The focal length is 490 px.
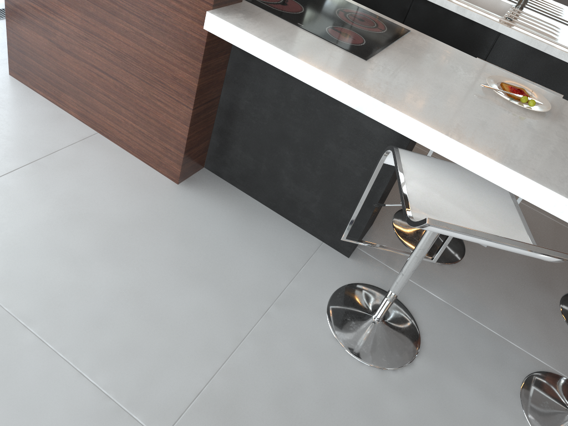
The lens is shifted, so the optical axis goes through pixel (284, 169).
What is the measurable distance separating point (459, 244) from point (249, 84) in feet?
3.95

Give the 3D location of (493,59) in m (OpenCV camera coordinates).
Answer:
(1.14, -0.60, 2.66)

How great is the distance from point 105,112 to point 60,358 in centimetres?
106

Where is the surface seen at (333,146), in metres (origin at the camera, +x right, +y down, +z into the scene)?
(0.18, -0.08, 1.79)

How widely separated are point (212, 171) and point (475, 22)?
163 cm

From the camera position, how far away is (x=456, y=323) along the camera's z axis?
6.11 ft

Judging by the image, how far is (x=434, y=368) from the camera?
1.67m

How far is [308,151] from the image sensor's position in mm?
1856

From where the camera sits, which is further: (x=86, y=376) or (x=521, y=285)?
(x=521, y=285)

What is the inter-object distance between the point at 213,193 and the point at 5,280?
2.72 ft

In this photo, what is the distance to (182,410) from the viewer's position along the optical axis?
1331 mm

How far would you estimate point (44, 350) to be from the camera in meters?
1.35

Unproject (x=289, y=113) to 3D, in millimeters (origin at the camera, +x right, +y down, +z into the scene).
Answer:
(22, -206, 1828)

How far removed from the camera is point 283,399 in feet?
4.71

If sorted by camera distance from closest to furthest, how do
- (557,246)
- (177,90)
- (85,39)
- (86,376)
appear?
(86,376) < (177,90) < (85,39) < (557,246)

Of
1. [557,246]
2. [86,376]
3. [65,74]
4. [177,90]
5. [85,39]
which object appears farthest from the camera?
[557,246]

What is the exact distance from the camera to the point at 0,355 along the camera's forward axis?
1.31 meters

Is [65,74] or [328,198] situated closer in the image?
[328,198]

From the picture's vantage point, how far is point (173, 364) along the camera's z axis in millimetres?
1424

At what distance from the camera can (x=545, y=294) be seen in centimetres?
214

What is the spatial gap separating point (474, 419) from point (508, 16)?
208cm

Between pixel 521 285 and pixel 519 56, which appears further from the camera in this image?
pixel 519 56

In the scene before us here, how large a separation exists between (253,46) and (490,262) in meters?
1.46
